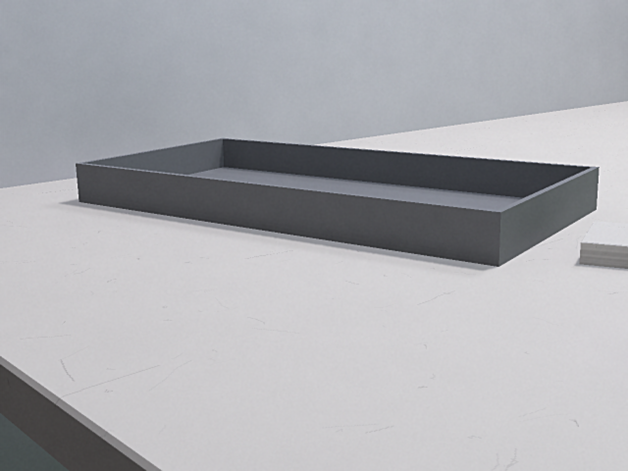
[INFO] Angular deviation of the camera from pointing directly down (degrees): 76
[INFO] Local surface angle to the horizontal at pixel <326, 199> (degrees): 90
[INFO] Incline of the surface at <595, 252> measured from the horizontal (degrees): 90
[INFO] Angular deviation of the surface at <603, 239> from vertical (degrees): 88
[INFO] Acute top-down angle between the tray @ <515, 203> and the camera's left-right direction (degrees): 35
